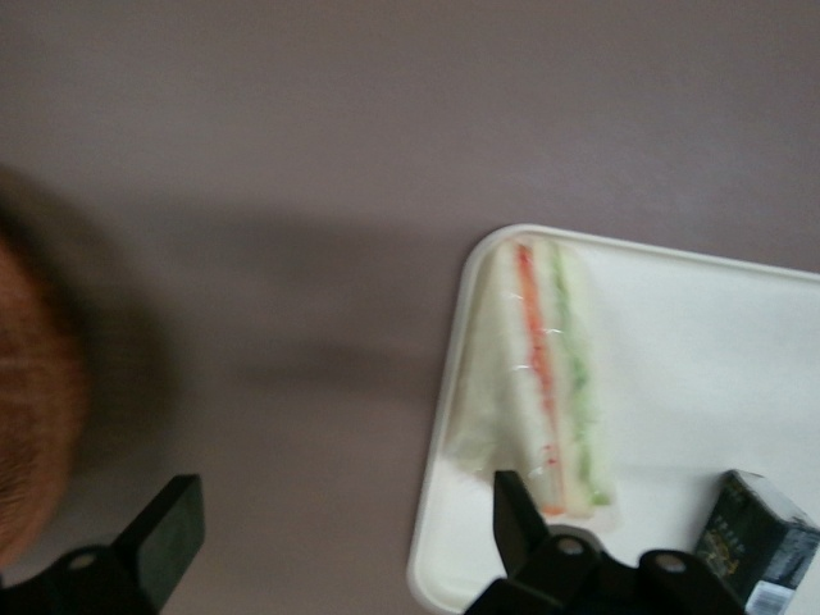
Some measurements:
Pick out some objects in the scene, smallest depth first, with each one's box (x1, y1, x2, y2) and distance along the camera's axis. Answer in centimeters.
- wrapped sandwich: [447, 236, 612, 518], 26.4 cm
- small black box: [696, 470, 820, 615], 27.9 cm
- white plastic tray: [409, 226, 820, 614], 30.7 cm

